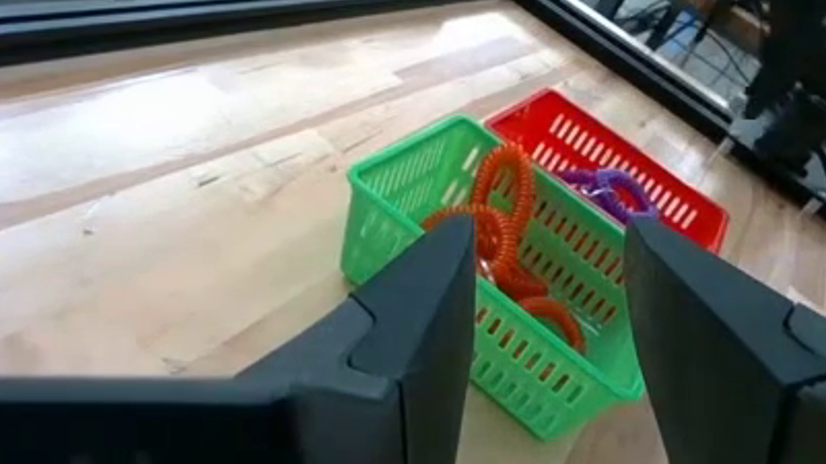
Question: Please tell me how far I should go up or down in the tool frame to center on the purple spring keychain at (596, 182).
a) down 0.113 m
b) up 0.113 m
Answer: a

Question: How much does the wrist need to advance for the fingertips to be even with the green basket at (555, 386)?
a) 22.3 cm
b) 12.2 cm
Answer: b

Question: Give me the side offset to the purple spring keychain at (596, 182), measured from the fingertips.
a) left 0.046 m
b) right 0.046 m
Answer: b

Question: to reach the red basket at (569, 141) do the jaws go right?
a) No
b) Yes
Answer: b

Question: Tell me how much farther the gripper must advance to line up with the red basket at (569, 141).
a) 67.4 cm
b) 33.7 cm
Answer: b

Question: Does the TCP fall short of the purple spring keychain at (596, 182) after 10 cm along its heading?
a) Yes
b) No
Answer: a

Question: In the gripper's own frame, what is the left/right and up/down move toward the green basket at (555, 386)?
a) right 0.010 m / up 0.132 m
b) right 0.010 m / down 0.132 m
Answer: b

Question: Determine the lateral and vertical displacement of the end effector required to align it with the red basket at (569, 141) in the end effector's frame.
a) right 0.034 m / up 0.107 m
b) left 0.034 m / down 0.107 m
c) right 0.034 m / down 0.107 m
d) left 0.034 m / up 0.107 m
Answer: c

